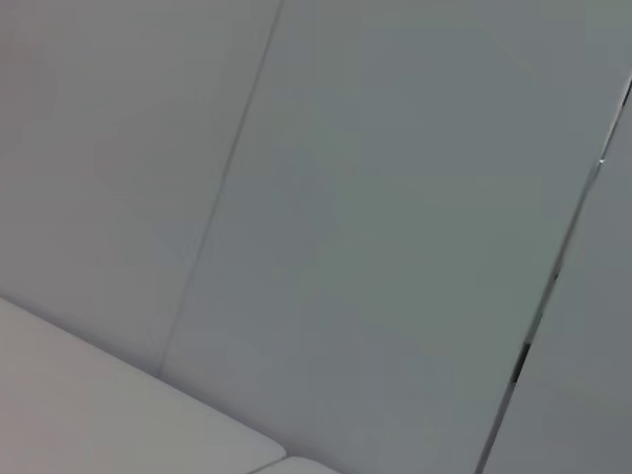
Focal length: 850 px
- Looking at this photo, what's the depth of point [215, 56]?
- 38.6 inches
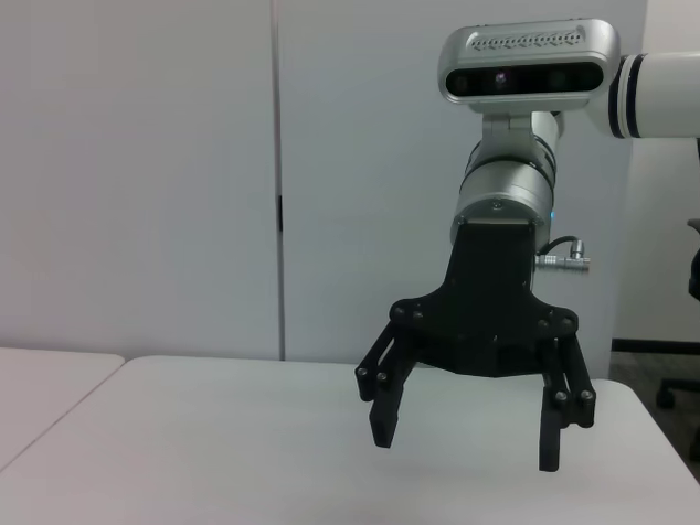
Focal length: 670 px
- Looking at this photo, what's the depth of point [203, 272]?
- 31.9 inches
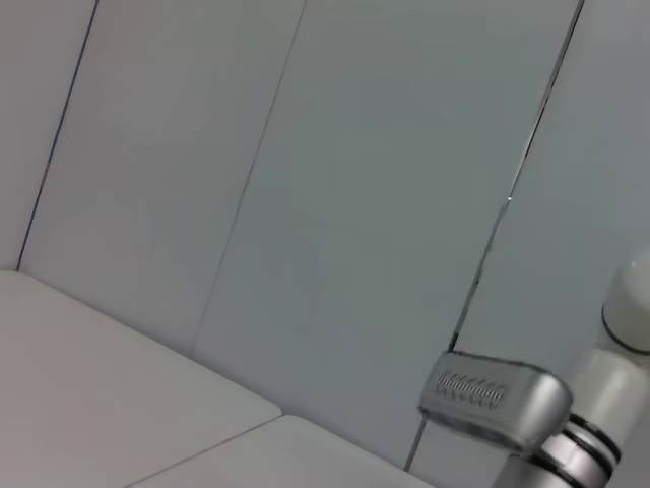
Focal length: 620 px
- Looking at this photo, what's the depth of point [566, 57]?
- 31.3 inches
